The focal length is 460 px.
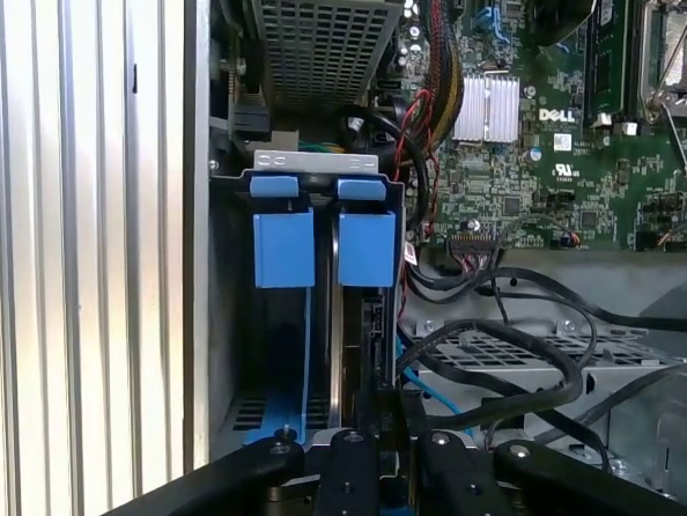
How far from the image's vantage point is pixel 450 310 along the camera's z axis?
322 mm

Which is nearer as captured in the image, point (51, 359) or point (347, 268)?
point (347, 268)

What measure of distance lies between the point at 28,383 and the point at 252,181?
24.9cm

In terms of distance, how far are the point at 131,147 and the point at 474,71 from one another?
23.3 cm

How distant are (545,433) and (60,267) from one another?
1.007 ft

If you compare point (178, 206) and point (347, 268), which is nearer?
point (347, 268)

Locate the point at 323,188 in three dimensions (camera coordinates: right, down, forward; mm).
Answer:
(-7, -25, 168)

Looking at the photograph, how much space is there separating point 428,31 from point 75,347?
0.946 ft

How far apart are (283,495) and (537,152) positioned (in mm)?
280

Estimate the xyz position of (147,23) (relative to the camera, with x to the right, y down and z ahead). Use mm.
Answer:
(-129, -154, 305)

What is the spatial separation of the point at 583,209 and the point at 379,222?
220 mm

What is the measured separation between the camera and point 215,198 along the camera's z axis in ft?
0.517

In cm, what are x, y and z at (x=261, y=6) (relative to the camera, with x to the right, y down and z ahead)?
(-2.8, -8.7, 15.9)

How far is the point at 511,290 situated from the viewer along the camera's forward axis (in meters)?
0.328

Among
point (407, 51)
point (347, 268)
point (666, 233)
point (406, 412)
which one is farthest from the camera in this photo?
point (666, 233)

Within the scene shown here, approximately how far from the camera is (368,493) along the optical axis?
82 millimetres

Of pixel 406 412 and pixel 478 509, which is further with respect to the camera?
pixel 406 412

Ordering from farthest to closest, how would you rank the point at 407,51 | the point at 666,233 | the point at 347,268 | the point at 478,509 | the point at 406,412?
the point at 666,233 → the point at 407,51 → the point at 347,268 → the point at 406,412 → the point at 478,509

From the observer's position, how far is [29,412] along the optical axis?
297mm

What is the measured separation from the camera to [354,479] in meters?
0.087

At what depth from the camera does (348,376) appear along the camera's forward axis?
171mm

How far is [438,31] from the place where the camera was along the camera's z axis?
0.761 ft

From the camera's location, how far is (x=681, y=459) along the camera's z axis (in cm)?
19.0
